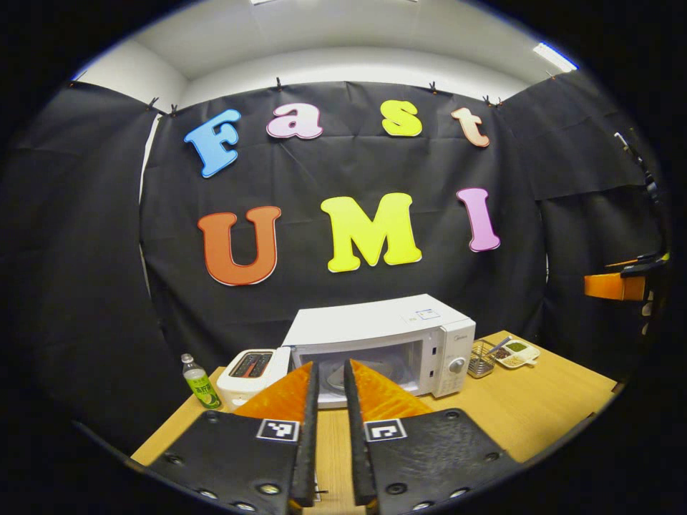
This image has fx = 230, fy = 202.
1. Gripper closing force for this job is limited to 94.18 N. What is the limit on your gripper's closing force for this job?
The closing force is limited to 94.18 N.
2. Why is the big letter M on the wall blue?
The big letter M is not blue; it is yellow.
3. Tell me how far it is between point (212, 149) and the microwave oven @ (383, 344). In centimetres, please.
Looks like 91.9 centimeters.
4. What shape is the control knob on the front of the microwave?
Round
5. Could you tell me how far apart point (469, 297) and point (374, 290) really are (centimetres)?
They're about 39.6 centimeters apart.
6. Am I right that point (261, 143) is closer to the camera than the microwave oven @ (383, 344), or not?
no
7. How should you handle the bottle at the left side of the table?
Grip it gently around the middle and keep it upright so it doesn't tip or get crushed.
